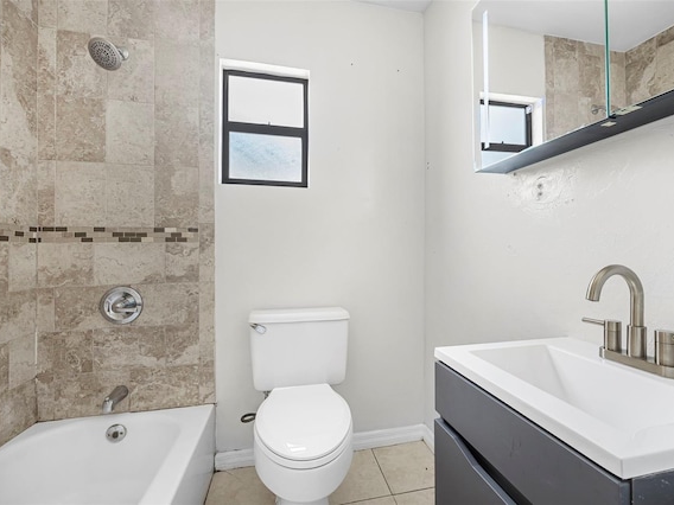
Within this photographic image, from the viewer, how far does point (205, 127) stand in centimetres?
171

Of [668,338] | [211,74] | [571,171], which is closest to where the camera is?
[668,338]

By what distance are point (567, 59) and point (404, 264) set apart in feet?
3.89

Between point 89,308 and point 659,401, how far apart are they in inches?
78.9

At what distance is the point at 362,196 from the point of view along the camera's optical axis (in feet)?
6.11

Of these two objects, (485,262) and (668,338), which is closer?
(668,338)

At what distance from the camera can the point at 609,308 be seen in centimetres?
90

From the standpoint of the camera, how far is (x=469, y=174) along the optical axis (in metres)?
1.50

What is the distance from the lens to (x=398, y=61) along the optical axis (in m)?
1.91

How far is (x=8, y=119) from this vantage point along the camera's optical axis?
141cm

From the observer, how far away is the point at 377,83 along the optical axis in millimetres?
1881

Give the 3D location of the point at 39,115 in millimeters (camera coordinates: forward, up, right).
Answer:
(1567, 605, -1307)

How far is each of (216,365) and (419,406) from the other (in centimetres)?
113

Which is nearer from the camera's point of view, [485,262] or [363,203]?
[485,262]

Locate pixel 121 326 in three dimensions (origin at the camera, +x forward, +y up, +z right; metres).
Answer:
(1.63, -0.34, -0.99)

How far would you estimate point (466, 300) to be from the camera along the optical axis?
1515 millimetres

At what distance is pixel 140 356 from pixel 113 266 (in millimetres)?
439

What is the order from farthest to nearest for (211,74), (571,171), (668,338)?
(211,74) > (571,171) > (668,338)

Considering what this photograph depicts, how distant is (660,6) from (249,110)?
1.70 meters

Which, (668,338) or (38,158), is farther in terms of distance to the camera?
(38,158)

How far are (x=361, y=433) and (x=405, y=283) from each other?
85 centimetres

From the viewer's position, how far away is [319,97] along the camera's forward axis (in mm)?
1816

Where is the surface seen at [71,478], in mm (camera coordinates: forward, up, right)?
(1458, -931, -1088)
